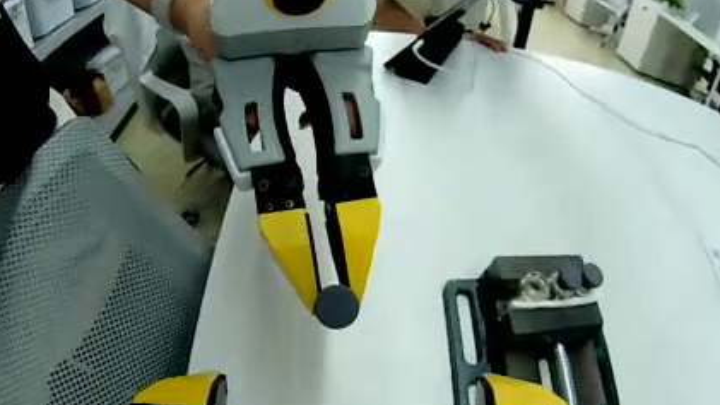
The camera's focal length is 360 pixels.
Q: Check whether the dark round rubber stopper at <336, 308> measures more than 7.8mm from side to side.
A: Yes
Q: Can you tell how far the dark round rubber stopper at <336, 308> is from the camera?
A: The distance between the lens and the dark round rubber stopper at <336, 308> is 147mm.
